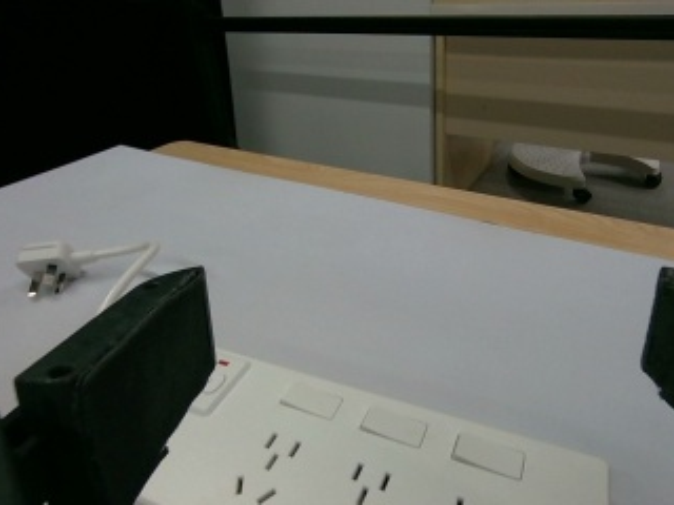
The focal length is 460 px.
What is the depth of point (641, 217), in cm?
155.6
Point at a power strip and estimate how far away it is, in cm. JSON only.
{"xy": [287, 438], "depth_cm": 20.9}
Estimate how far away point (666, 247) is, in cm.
39.9
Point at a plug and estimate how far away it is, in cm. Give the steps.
Position in the image: (45, 261)
Endpoints: (40, 242), (58, 292)
Size in pixels = sqrt((58 - 40)^2 + (292 - 242)^2) = 53 px
Physical size ≈ 4.1 cm
Depth = focal length * physical size / size in pixels = 460 * 4.1 / 53 = 35.6 cm
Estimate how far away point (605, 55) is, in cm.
115.9
